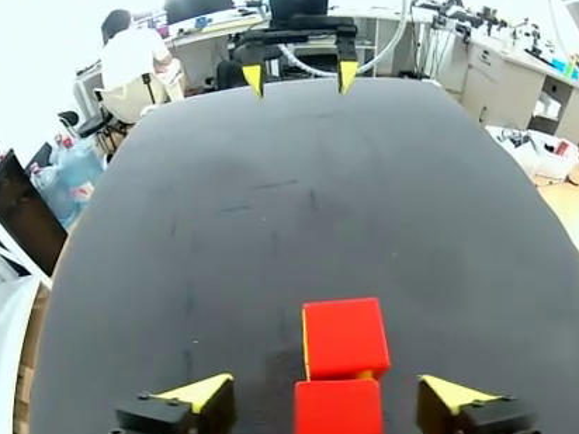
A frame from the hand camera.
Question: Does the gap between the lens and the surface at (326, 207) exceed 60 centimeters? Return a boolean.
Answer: false

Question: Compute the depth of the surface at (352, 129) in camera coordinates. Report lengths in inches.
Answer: 17.3 inches

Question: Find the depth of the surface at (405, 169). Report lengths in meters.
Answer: 0.365 meters

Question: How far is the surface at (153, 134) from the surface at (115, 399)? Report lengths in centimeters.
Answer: 46.6 centimeters

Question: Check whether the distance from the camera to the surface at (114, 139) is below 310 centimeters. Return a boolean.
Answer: true

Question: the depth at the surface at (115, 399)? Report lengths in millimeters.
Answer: 191 millimeters

